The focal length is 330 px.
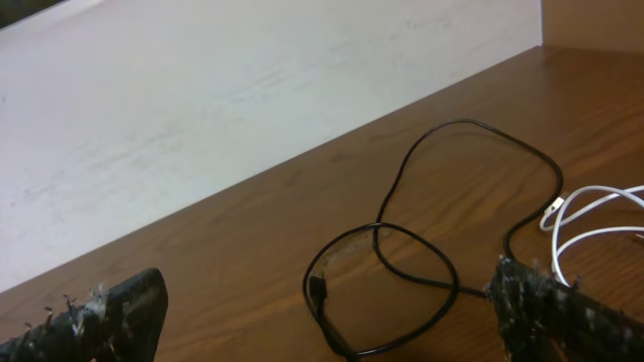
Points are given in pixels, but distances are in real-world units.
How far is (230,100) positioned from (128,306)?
507mm

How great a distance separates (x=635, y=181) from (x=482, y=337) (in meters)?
0.209

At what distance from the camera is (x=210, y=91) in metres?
0.535

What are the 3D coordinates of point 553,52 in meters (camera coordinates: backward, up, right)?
(-0.565, 0.222, 0.410)

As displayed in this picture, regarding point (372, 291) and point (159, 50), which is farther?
point (159, 50)

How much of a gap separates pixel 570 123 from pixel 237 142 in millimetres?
488

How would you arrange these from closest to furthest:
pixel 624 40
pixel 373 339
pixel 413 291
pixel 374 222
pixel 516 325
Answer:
pixel 516 325, pixel 373 339, pixel 413 291, pixel 374 222, pixel 624 40

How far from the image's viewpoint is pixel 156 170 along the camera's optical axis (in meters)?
0.574

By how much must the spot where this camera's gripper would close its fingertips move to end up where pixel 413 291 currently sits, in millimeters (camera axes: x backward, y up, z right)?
(-194, -64, 83)

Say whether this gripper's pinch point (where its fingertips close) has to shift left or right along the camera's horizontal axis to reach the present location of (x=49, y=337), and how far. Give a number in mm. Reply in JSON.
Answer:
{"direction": "left", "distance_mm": 52}

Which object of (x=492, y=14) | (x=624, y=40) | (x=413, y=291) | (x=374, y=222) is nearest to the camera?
(x=413, y=291)

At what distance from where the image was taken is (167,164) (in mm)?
573

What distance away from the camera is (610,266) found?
0.240 meters

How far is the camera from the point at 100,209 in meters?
0.584

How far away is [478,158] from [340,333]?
27.2cm

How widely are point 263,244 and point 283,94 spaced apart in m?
0.267

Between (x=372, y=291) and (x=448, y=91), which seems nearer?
(x=372, y=291)

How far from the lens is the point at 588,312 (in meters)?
0.065

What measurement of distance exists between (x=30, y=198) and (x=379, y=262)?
59.9cm

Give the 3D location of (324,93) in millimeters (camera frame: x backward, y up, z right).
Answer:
(-574, 152, 9)

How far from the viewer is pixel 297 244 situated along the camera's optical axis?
0.404 m

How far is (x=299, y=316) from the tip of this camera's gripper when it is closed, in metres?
0.239

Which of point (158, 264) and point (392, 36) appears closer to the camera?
point (158, 264)

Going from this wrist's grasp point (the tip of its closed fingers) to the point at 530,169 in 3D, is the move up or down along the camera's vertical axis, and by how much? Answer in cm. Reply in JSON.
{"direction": "up", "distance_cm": 4.6}

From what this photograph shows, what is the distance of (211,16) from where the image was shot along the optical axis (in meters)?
0.491

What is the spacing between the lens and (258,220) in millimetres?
484

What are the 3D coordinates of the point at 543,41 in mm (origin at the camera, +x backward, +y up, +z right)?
(-608, 259, 423)
